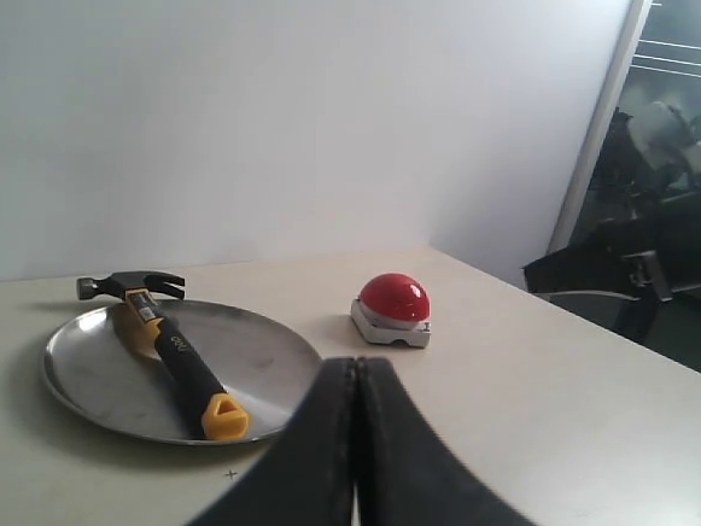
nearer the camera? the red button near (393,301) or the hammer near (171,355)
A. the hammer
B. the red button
A. the hammer
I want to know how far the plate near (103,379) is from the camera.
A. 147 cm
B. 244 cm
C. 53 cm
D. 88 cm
C. 53 cm
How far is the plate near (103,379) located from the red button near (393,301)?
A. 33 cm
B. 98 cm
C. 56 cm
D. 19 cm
A. 33 cm
